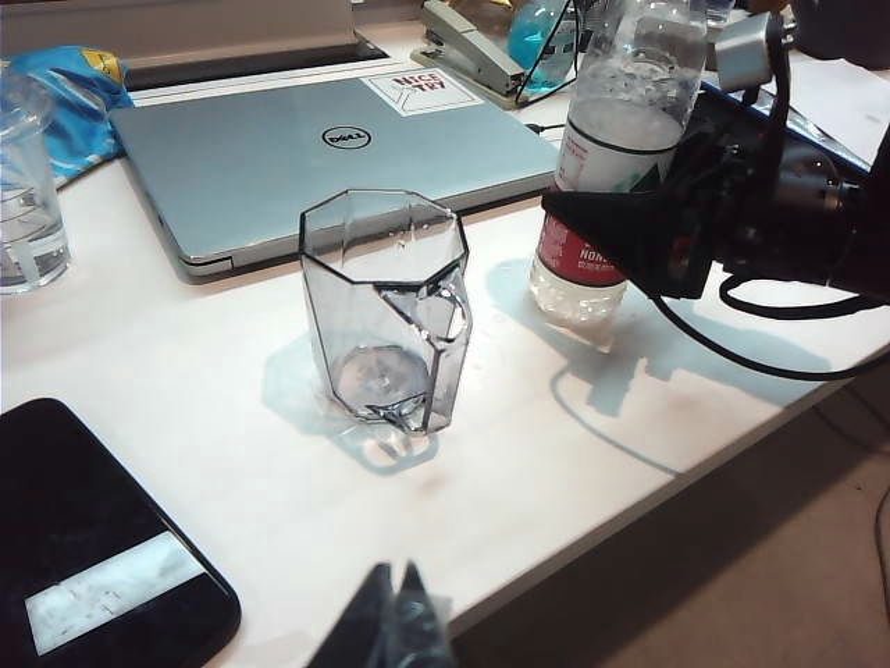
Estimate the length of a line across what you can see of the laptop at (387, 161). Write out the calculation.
True size ≈ 32.2 cm
Edge pixels: (148, 194), (545, 141)
Size in the image = sqrt((545 - 148)^2 + (194 - 141)^2) = 401 px
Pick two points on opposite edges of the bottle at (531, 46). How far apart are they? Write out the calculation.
True size ≈ 7.1 cm
Edge pixels: (508, 46), (575, 46)
Size in the image = 575 - 508 = 67 px
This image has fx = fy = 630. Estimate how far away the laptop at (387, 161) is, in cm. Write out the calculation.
Distance = focal length * true size / size in the image = 630 * 32.2 / 401 = 50.6 cm
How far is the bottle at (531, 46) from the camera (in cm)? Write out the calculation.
Distance = focal length * true size / size in the image = 630 * 7.1 / 67 = 66.8 cm
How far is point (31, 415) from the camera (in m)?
0.31
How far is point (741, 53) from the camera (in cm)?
29.8
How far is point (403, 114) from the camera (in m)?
0.57
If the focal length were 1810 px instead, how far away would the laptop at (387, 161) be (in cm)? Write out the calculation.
Distance = focal length * true size / size in the image = 1810 * 32.2 / 401 = 145.3 cm
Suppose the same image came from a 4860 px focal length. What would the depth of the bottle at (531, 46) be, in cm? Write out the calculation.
Distance = focal length * true size / size in the image = 4860 * 7.1 / 67 = 515.0 cm
